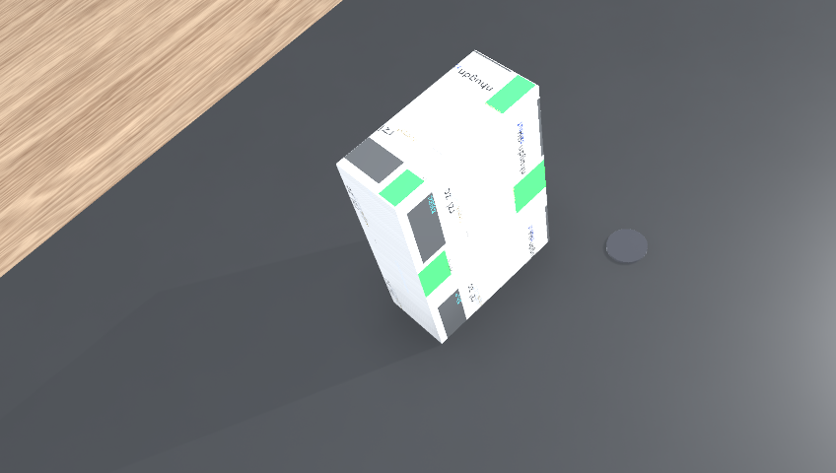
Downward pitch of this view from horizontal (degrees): 54 degrees
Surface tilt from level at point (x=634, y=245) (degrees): 0 degrees
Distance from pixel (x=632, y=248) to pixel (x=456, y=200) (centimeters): 13.9cm
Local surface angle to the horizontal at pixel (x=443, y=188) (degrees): 90 degrees
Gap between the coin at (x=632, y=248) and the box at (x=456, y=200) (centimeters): 3.3cm
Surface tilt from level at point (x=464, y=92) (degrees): 0 degrees
